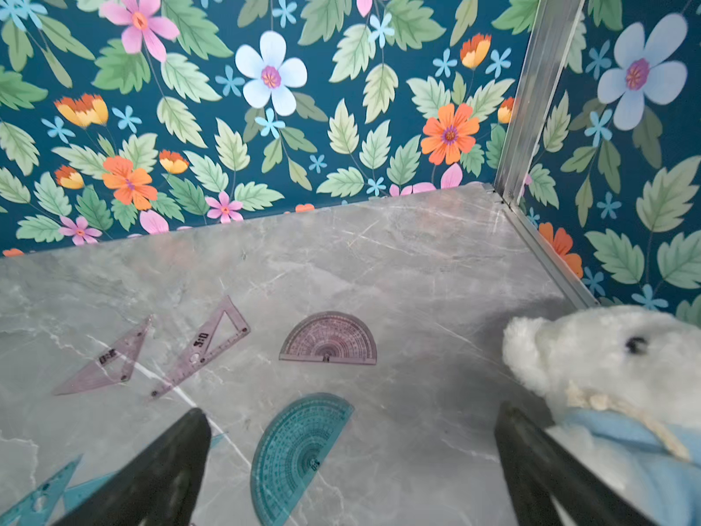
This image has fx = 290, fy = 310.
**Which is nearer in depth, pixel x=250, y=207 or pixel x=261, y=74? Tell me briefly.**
Pixel x=261, y=74 is in front.

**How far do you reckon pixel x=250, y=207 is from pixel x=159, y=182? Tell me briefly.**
It's about 136 mm.

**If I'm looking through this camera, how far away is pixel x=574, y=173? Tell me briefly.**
About 381 mm from the camera.

